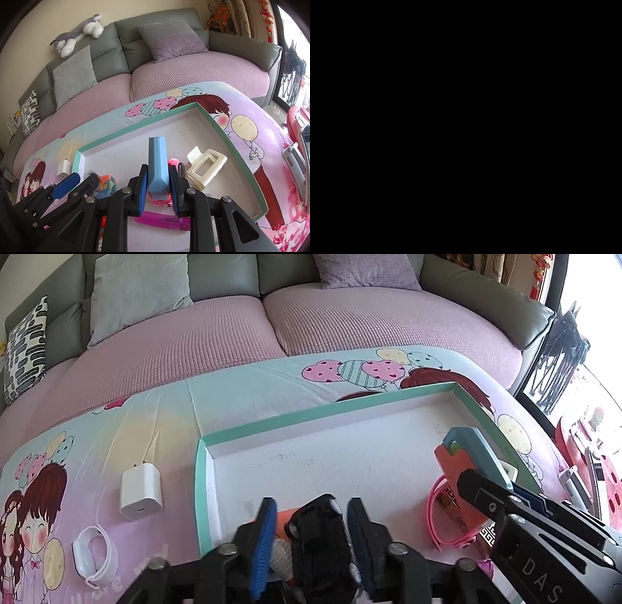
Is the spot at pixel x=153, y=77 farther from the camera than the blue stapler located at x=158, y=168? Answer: yes
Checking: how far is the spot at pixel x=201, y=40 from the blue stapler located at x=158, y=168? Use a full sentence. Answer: Going straight from the spot at pixel x=201, y=40 to the blue stapler located at x=158, y=168 covers 1091 mm.
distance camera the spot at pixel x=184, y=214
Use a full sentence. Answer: The distance from the camera to the spot at pixel x=184, y=214 comes out to 64 mm.
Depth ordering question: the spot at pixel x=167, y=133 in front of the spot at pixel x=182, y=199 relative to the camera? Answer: no
